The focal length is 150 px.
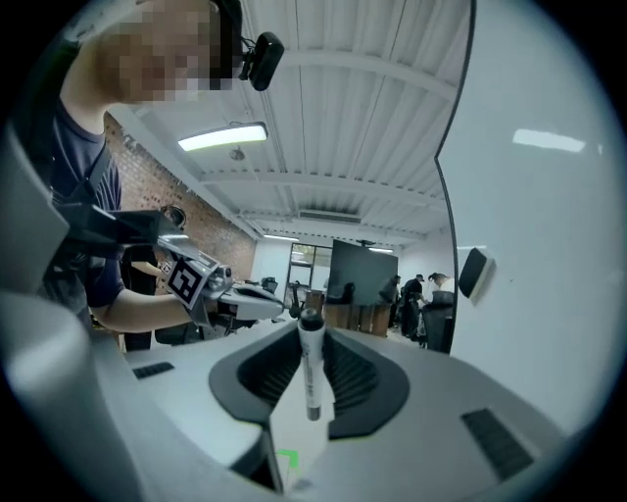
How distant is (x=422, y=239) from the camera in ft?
13.479

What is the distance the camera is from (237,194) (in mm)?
3153

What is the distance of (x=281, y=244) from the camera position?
15.263 ft

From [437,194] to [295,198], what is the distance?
9.598 ft

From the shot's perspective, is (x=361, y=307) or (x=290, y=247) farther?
(x=290, y=247)

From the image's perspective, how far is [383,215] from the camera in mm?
3397

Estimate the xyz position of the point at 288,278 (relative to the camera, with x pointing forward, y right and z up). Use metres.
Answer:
(4.554, -0.819, -0.985)

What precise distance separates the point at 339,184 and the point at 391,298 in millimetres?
1975

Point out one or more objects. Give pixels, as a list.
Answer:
- white marker (311, 377)

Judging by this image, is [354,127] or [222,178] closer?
[354,127]

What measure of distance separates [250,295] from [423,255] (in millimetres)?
5205

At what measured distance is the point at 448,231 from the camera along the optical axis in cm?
315.7

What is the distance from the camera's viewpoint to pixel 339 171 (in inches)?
87.12

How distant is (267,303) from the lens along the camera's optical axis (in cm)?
23.2

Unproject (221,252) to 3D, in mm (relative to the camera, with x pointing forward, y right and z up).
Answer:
(3450, -2388, -124)

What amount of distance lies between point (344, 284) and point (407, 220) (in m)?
2.979

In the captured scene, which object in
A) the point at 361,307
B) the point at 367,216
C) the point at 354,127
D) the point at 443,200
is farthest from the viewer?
the point at 367,216

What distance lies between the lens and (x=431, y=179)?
6.408ft
